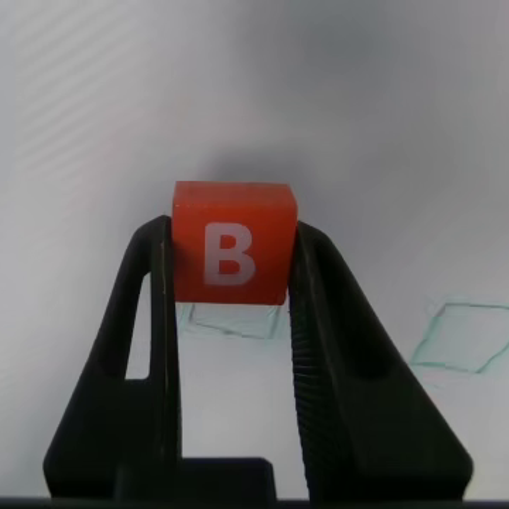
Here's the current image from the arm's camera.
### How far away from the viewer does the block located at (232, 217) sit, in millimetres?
approximately 109 millimetres

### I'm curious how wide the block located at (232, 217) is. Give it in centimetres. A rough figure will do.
approximately 3 centimetres

